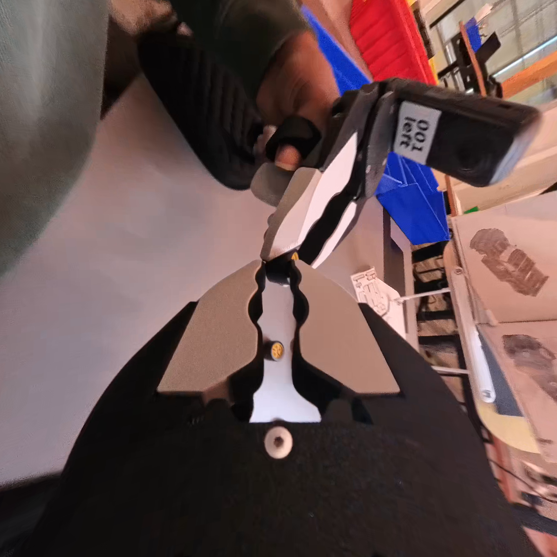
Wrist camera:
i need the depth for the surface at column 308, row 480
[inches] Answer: Estimated at 1.7 in.
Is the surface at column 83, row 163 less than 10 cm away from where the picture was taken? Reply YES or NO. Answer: NO.
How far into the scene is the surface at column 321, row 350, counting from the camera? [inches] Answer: 2.9 in.
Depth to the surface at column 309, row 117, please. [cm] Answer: About 15.7 cm from the camera.
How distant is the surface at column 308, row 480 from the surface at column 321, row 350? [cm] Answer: ~3.5 cm
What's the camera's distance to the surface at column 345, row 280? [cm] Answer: Its depth is about 44.6 cm.
